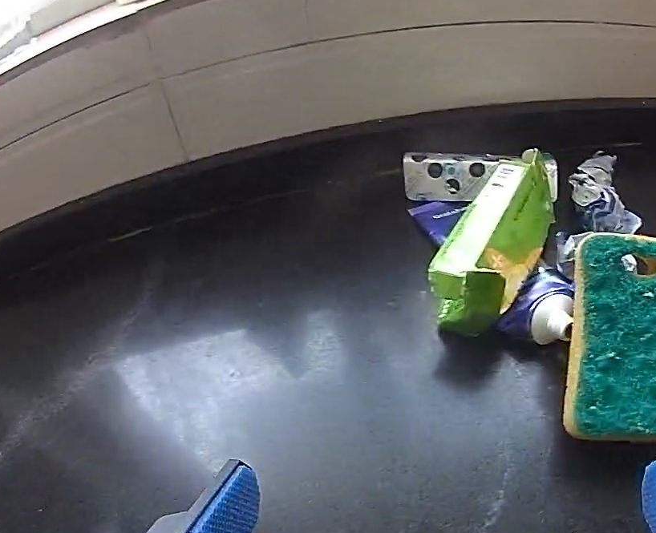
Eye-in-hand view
dist point x=160, y=409 to the glossy black worktop @ x=300, y=416? (in cm) Answer in a sentence. Answer: A straight line from point x=160, y=409 to the glossy black worktop @ x=300, y=416 would be 8.9 cm long.
Estimate the camera's range to the silver blister pack. (in cm) Answer in a sentence. Answer: In camera coordinates, the silver blister pack has a depth of 34.5 cm.
Can you see a squeezed white-capped tube? (Y/N) Answer: Y
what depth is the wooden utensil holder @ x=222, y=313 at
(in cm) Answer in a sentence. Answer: I don't see any wooden utensil holder in this image.
From the camera's point of view, which is nearer: the green-faced yellow scouring sponge or point x=520, y=231? Answer in a sentence. Answer: The nearer to the camera, of the green-faced yellow scouring sponge and point x=520, y=231, is the green-faced yellow scouring sponge.
